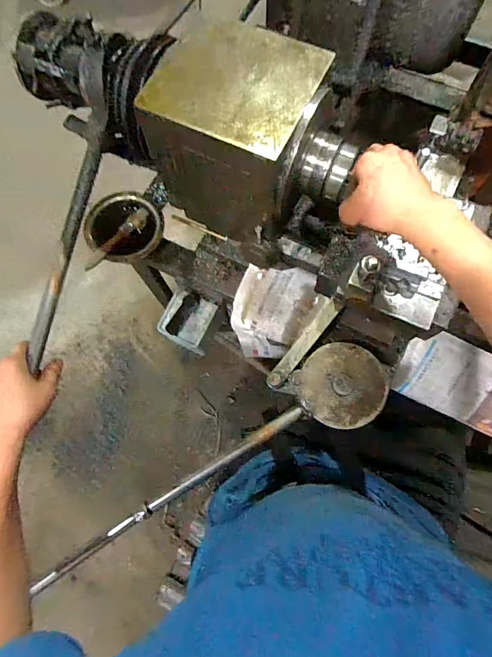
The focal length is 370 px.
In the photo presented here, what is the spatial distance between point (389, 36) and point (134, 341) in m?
1.19

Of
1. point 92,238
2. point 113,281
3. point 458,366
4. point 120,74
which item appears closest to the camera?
point 120,74

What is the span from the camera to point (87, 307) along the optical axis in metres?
1.41

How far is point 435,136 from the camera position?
1.718 ft

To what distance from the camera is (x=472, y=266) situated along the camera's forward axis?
0.31 m

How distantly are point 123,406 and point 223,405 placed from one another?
0.39m

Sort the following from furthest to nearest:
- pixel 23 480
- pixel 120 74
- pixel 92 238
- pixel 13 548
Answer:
pixel 23 480 → pixel 92 238 → pixel 120 74 → pixel 13 548

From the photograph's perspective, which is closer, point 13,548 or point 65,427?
point 13,548

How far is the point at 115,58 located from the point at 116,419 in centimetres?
120.0

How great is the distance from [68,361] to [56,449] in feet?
1.02

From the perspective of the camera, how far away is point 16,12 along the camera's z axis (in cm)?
185.6

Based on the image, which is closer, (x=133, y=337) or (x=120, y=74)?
(x=120, y=74)

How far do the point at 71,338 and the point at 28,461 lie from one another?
43.4 centimetres

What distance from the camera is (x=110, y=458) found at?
1.38 metres

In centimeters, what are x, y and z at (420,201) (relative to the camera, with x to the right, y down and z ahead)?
(16.1, -11.7, 34.1)

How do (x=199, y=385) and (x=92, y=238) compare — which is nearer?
(x=92, y=238)

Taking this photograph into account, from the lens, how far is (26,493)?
1239mm

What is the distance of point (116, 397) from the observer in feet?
4.58

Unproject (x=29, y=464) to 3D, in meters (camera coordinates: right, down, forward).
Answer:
(-0.723, 0.453, 1.237)

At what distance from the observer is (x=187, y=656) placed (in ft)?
1.03

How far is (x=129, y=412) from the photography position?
1.41 m

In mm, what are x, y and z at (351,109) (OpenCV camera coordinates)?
(188, -391, 662)

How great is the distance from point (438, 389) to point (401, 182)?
360 mm
